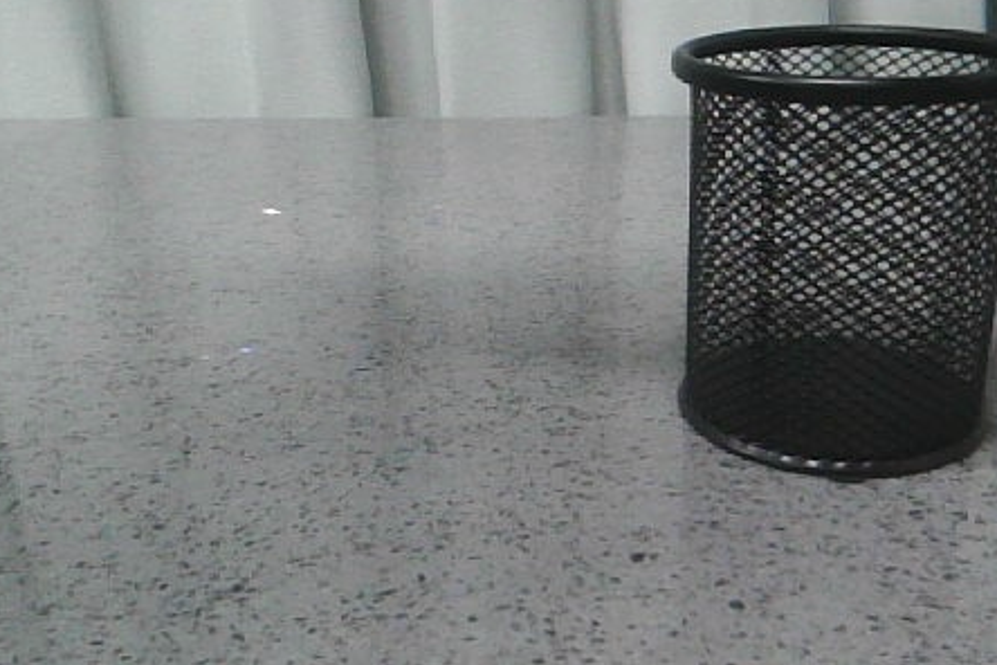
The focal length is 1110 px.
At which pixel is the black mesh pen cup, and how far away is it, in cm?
(854, 185), 24.3 cm
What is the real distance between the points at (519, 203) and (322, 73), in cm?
14.1
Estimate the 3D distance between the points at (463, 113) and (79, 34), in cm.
23.1
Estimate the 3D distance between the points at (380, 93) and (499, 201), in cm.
10.8
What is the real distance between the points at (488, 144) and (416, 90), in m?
0.069
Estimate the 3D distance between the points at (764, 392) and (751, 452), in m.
0.016
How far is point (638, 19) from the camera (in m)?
0.661
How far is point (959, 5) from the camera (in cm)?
67.7
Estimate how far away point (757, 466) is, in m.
0.275
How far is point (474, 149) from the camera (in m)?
0.680
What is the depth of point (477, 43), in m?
0.656
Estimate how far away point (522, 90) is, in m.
0.668
